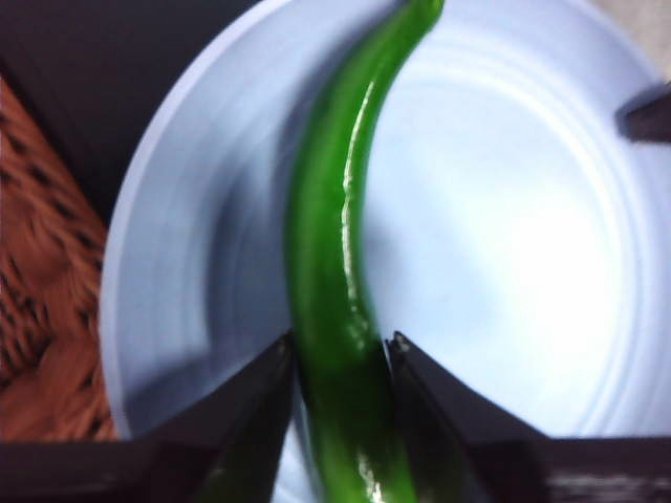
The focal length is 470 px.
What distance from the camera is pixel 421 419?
100 mm

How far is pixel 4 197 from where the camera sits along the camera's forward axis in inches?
6.13

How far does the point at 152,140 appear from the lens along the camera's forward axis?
0.121m

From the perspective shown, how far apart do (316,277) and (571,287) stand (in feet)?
0.417

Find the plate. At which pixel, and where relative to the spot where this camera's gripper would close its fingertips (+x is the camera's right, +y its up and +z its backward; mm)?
[503,241], offset (64, 31, -57)

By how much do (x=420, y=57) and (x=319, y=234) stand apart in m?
0.085

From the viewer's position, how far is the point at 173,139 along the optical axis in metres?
0.125

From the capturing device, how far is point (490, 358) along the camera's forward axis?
0.611 ft

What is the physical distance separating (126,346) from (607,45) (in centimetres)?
19.4

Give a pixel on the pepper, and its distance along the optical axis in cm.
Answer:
(341,272), 12.2 cm

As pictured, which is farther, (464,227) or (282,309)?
(464,227)

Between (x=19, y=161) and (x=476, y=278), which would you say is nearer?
(x=19, y=161)

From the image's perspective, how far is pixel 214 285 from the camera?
0.144 m

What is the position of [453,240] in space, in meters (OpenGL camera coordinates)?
(0.042, 0.004, -0.183)

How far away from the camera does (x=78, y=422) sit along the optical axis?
141 mm

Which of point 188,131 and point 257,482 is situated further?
point 188,131

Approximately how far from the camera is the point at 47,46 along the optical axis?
0.168 meters

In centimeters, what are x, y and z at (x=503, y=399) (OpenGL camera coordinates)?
(6.3, -5.8, -18.7)

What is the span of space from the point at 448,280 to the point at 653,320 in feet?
0.313
